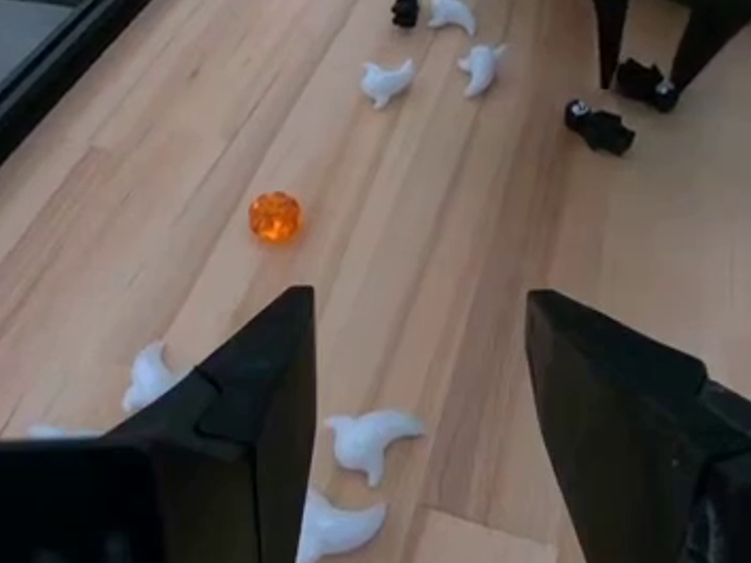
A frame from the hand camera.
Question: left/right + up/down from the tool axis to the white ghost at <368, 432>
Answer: Left: 1.8 cm and down: 9.9 cm

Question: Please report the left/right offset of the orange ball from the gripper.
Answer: Left: 6.1 cm

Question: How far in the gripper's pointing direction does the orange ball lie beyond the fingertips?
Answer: 18.4 cm

